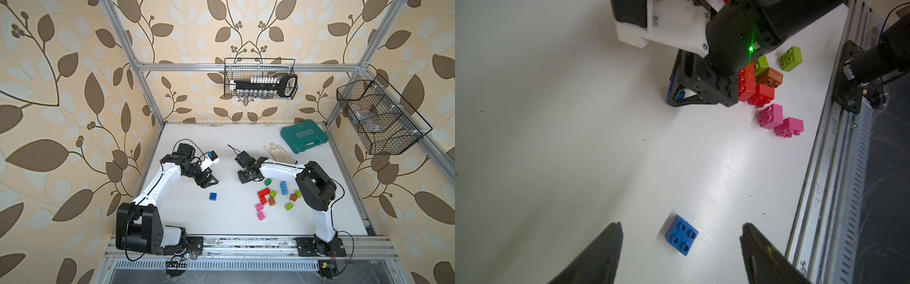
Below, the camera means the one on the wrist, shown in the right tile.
Determine the vertical component, in the gripper camera image, of the blue brick seen at column 681, row 234's offset from the gripper's pointing line.
down: 10.8 cm
